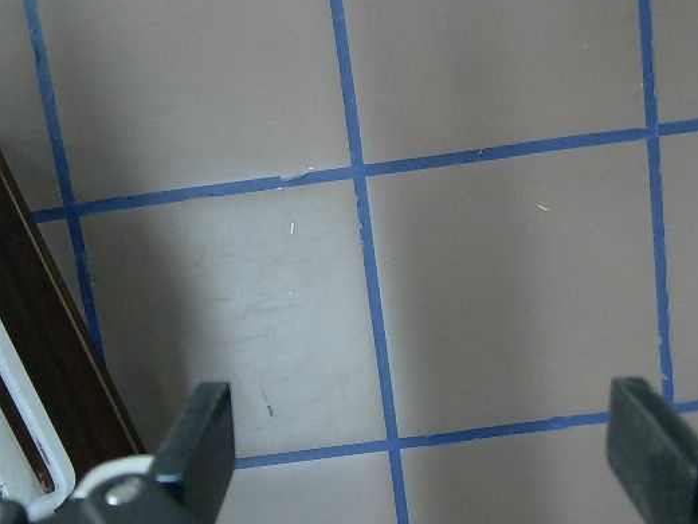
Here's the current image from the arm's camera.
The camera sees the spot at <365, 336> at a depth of 52.8 centimeters.
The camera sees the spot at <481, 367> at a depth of 52.8 centimeters.
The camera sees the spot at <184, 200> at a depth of 51.3 centimeters.
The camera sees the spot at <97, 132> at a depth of 50.6 centimeters.
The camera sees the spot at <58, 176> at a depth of 51.4 centimeters.
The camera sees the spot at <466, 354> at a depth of 52.7 centimeters.
